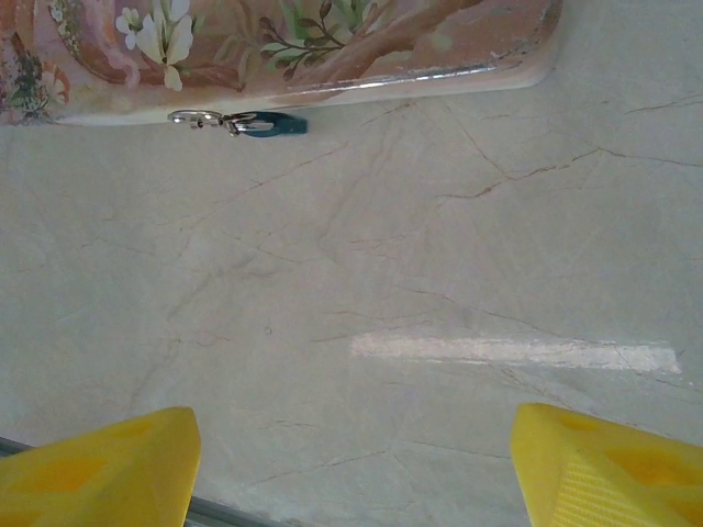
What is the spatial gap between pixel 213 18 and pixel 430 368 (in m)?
0.188

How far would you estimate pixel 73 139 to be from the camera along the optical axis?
313mm

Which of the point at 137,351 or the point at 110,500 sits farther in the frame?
the point at 137,351

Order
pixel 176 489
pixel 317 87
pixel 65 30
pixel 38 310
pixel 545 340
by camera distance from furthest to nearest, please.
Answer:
pixel 38 310
pixel 545 340
pixel 65 30
pixel 317 87
pixel 176 489

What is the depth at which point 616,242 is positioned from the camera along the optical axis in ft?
0.583

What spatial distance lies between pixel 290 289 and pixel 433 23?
0.593 ft

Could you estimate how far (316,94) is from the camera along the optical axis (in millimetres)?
128

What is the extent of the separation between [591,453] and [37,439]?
0.603 meters

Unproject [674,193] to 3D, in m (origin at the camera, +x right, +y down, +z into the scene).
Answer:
(0.127, -0.027, 0.165)

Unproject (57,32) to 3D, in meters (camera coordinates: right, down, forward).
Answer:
(-0.111, -0.090, 0.165)

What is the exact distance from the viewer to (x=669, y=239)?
17.0 centimetres

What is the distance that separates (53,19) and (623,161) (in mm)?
228

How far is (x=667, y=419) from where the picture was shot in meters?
0.188

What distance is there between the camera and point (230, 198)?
0.861ft

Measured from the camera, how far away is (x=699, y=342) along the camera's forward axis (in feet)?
0.574

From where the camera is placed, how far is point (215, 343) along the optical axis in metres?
0.306

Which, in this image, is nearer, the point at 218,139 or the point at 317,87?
the point at 317,87
